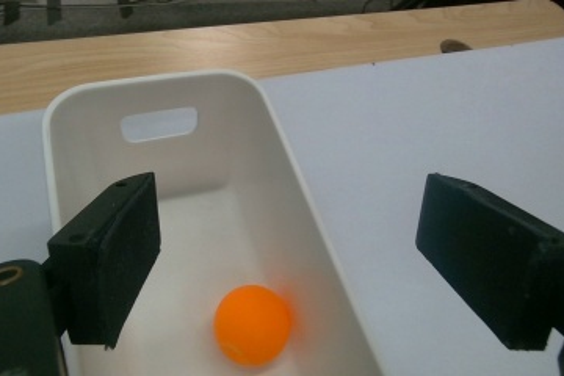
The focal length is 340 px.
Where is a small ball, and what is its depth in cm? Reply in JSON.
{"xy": [253, 325], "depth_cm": 18.9}
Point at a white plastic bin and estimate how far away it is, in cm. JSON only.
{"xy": [290, 157], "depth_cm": 15.0}
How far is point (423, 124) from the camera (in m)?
0.316
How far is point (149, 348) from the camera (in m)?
0.196
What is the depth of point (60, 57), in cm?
31.5
